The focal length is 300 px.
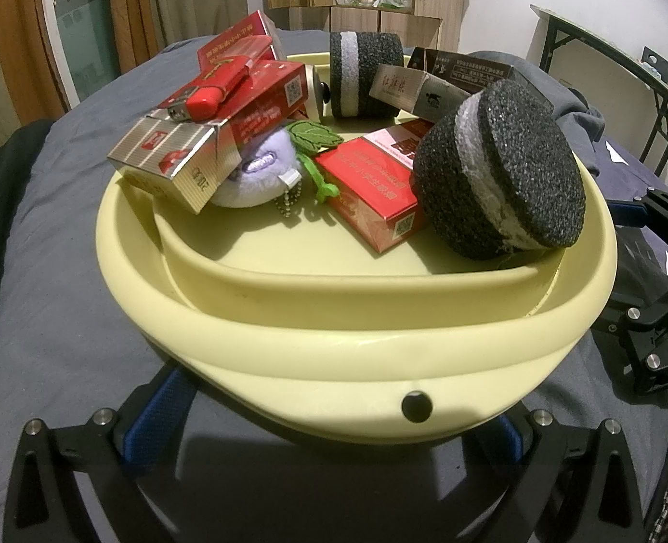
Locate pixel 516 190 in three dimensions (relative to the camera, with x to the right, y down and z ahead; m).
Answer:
(0.055, -0.024, 0.073)

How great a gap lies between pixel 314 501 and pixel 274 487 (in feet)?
0.049

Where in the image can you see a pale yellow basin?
(355, 338)

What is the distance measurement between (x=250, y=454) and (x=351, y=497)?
40 mm

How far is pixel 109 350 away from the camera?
107 mm

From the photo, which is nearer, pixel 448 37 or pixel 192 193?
pixel 192 193

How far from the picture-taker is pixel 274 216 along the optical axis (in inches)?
5.35

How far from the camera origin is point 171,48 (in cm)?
43.2

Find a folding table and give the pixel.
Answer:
[609, 50]

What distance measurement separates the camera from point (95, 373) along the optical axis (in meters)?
0.100

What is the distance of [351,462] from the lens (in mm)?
90

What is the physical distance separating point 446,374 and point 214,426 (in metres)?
0.087

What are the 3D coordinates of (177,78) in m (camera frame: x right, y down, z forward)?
(-0.206, -0.259, 0.289)

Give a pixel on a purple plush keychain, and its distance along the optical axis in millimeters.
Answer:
[258, 169], 112 millimeters

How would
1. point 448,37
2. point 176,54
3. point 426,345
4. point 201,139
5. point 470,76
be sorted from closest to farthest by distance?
point 426,345 < point 201,139 < point 470,76 < point 176,54 < point 448,37

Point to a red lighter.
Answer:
(215, 92)

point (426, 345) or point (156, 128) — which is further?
point (156, 128)

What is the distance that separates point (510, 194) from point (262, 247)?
0.099 meters

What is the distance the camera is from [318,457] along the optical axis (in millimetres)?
91

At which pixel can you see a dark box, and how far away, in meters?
(472, 71), 0.122 meters

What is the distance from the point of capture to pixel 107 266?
0.080m

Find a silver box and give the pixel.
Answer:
[172,160]

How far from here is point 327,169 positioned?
0.122 metres
